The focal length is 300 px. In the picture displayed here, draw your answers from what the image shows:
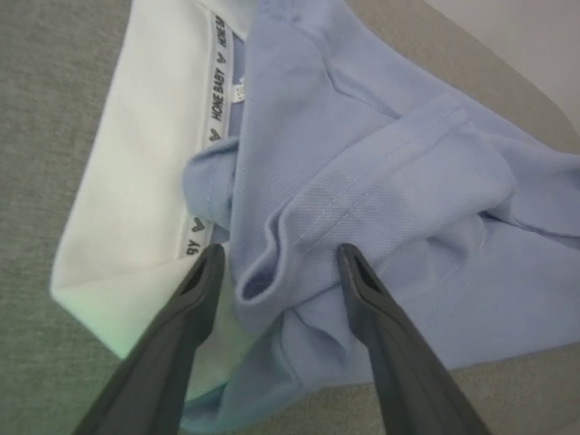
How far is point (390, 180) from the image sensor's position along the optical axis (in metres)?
0.116

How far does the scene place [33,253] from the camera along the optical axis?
0.090 metres

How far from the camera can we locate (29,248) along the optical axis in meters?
0.090

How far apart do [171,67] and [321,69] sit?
2.53 inches

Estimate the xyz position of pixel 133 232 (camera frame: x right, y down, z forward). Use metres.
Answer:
(-0.052, 0.005, 0.099)

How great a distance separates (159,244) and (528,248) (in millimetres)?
229

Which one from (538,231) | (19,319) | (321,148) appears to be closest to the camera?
(19,319)

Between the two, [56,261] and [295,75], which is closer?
[56,261]

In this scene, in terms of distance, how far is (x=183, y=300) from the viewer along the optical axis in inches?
3.00

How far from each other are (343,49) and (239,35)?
0.053m

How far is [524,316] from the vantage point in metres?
0.183

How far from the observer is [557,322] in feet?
0.654

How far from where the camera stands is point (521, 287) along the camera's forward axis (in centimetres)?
18.6

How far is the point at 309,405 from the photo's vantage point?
12.4cm

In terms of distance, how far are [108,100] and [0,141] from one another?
0.036m

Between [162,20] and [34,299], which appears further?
[162,20]

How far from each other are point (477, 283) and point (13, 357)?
0.667 ft

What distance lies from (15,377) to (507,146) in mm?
286

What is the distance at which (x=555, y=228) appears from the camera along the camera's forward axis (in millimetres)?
230

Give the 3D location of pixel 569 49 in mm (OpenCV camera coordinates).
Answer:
(594, -357, 587)

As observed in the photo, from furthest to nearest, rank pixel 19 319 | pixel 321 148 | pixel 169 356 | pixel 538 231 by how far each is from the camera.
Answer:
pixel 538 231
pixel 321 148
pixel 19 319
pixel 169 356

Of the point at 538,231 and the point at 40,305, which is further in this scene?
the point at 538,231

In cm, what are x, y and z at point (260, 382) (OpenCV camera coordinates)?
(-1.0, 5.5, 9.9)
